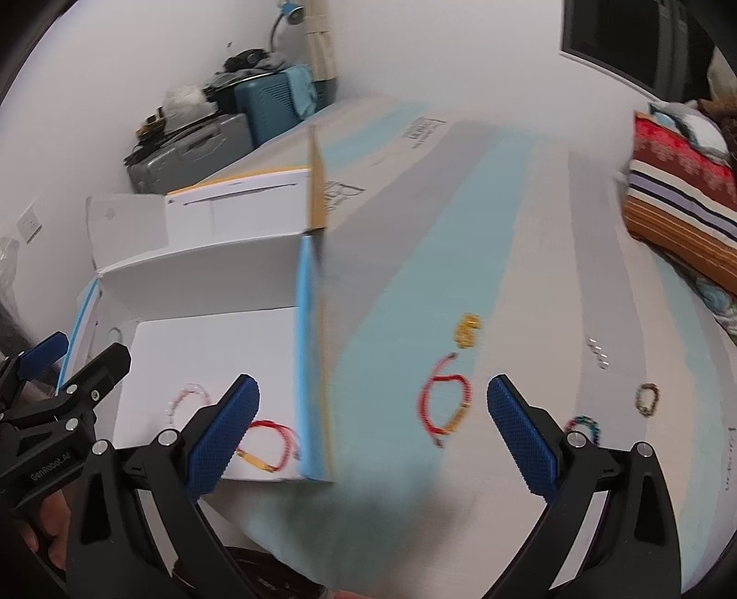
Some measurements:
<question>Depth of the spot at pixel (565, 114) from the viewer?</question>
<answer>Looks like 28.4 in.</answer>
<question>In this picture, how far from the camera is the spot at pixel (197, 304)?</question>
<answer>13.4 in, roughly.</answer>
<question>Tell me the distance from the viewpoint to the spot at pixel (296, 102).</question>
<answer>About 37.1 in.</answer>
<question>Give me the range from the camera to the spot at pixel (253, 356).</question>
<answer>Estimated at 12.7 in.</answer>
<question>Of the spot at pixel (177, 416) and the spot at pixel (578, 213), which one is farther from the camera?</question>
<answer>Probably the spot at pixel (578, 213).</answer>
